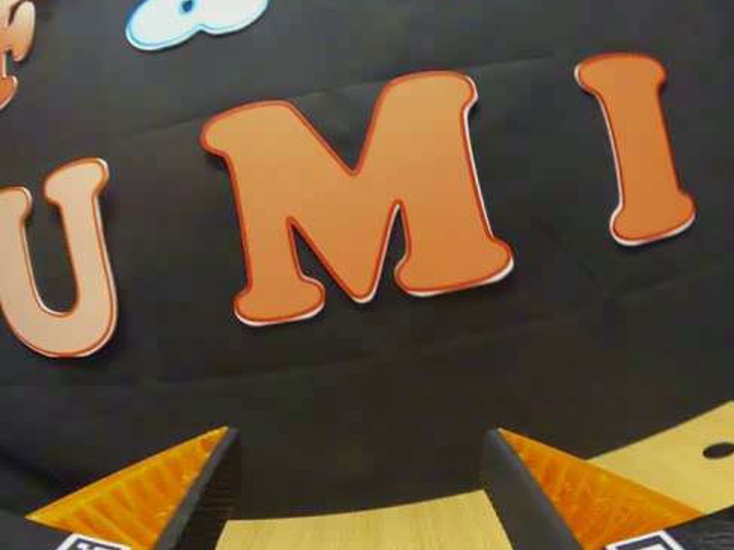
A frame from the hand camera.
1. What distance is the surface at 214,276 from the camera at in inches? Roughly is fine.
22 in
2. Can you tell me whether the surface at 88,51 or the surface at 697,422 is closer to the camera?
the surface at 88,51
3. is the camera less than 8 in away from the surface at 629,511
yes
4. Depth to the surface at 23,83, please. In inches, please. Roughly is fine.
20 in
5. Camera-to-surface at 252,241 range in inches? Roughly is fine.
21 in
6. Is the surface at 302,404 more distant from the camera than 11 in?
yes
